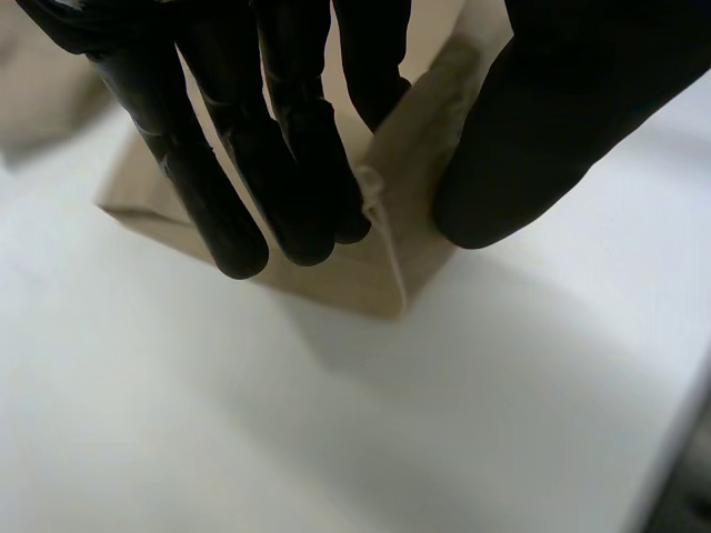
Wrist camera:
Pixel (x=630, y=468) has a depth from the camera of 8 in.
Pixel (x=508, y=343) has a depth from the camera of 9 in.
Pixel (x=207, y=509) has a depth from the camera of 9 in.
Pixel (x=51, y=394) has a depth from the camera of 11 in.
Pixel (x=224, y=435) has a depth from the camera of 10 in.
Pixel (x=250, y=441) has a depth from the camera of 9 in.
